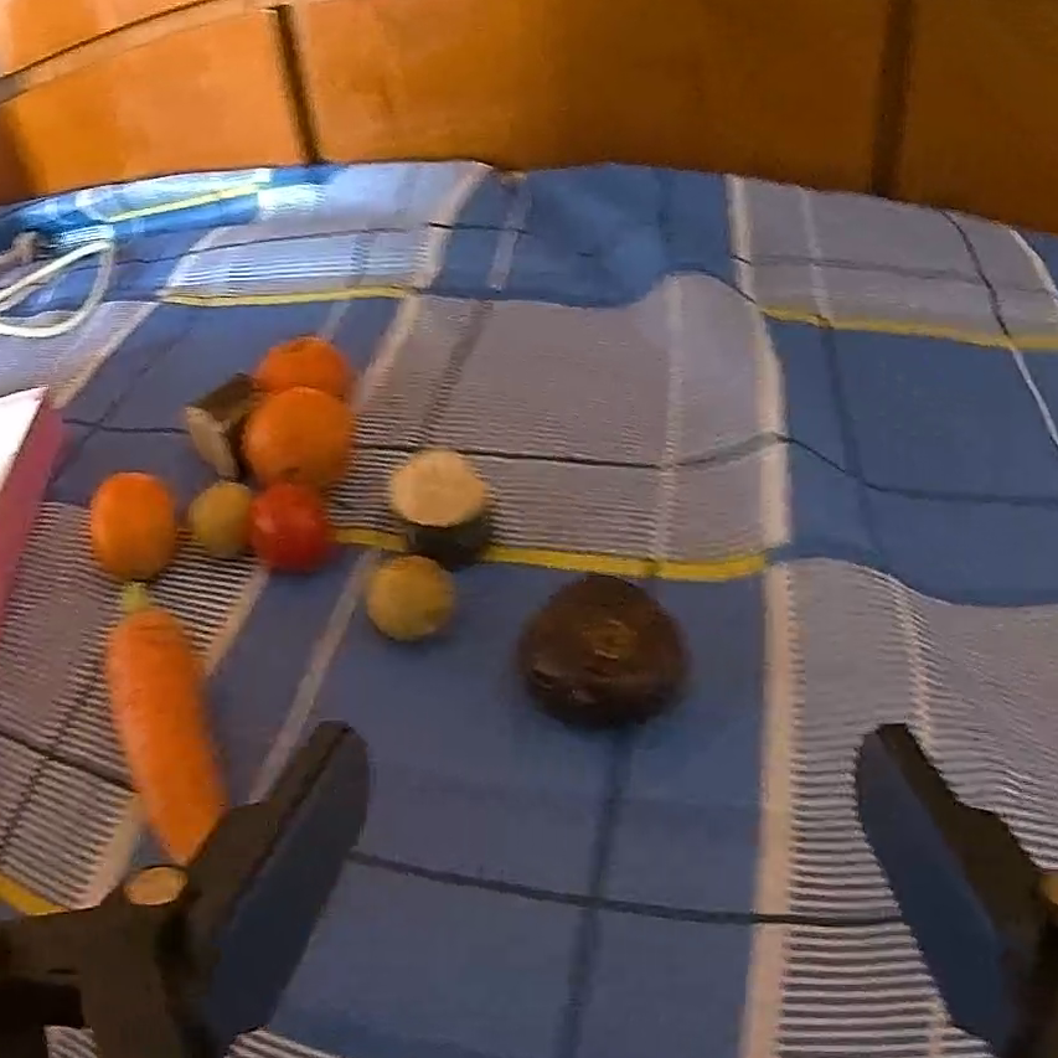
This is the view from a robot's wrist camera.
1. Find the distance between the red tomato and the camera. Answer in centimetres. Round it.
23
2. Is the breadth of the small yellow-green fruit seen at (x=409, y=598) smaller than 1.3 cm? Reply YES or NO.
NO
